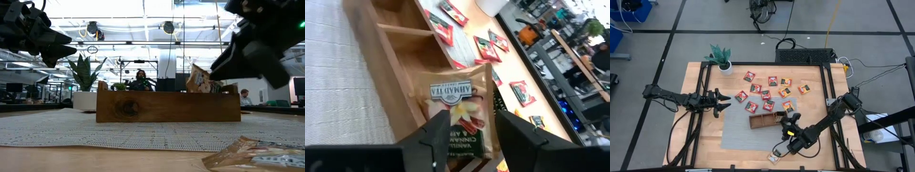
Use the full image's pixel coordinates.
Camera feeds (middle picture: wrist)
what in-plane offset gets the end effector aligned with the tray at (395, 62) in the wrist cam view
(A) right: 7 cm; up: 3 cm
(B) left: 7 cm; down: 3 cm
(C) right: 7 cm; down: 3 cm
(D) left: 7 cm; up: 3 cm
(D)

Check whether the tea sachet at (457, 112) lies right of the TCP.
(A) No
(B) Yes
(A)

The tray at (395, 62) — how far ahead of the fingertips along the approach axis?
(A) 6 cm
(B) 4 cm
(B)

